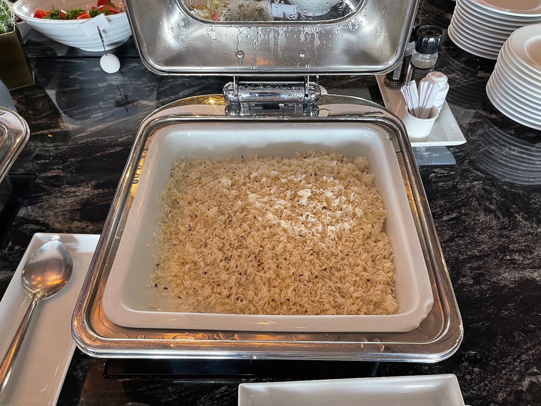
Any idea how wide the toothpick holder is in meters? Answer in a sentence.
That'd be about 0.053 m.
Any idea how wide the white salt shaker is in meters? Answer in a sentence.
That'd be about 0.041 m.
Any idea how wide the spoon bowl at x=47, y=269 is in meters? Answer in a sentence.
That'd be about 0.052 m.
